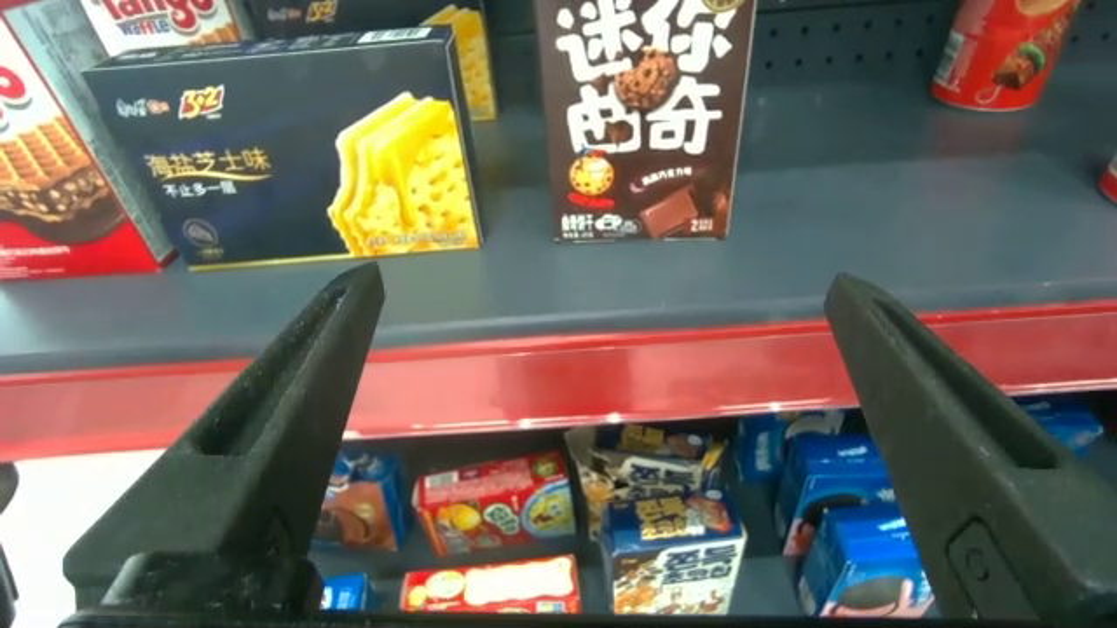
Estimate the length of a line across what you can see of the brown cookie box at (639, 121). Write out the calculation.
Real span ≈ 9.1 cm
Edge pixels: (547, 121), (742, 121)
Span in the image = 742 - 547 = 195 px
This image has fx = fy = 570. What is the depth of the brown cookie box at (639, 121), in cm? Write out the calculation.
Depth = focal length × real span / span in the image = 570 × 9.1 / 195 = 26.6 cm
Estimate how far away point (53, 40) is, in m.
0.25
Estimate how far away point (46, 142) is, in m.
0.27
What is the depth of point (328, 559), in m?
0.63
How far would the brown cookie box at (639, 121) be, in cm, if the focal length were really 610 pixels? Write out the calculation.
Depth = focal length × real span / span in the image = 610 × 9.1 / 195 = 28.5 cm
